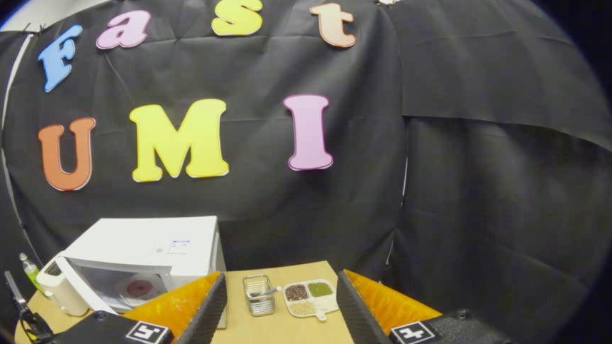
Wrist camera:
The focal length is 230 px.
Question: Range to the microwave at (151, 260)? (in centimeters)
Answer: ~35.4cm

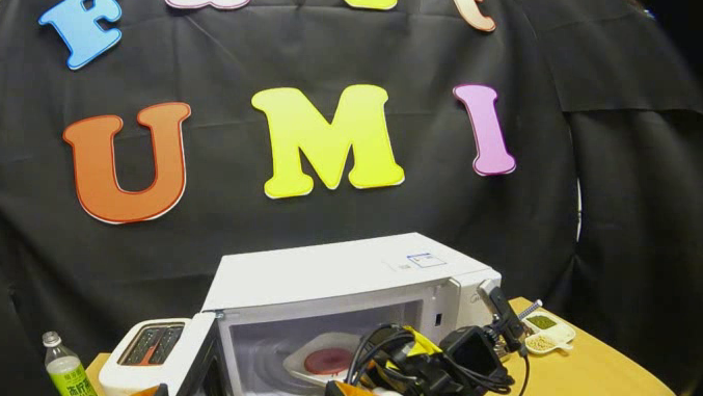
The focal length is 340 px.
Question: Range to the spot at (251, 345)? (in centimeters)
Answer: ~52.5cm

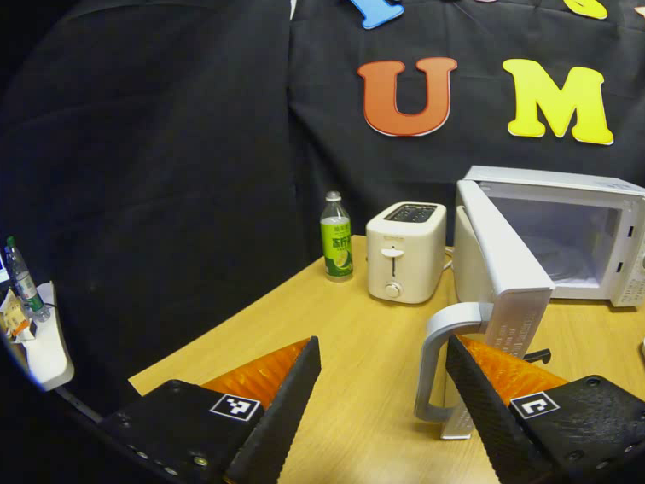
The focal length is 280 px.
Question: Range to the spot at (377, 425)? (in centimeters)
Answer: ~23.9cm

